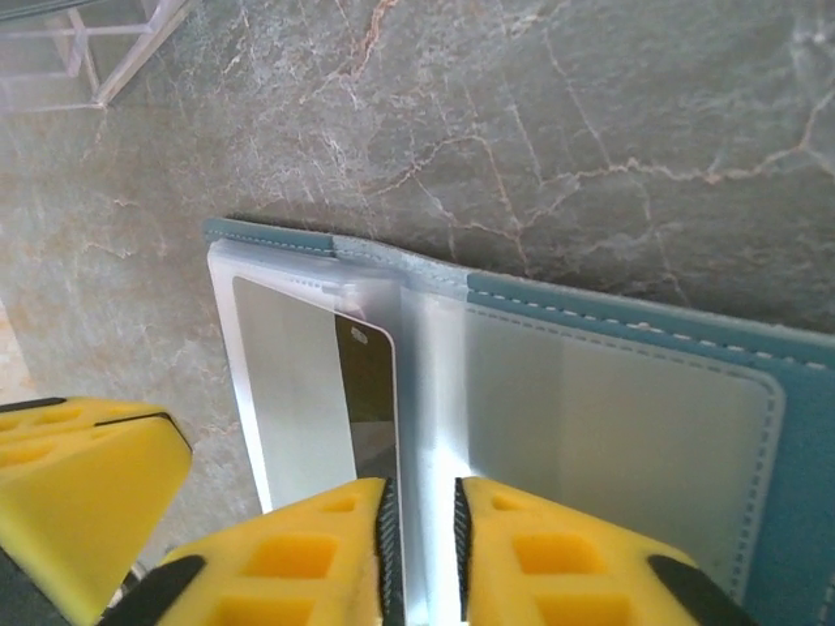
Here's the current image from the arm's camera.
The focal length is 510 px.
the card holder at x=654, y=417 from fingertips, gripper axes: right: 3.3 cm, up: 2.6 cm and back: 1.0 cm
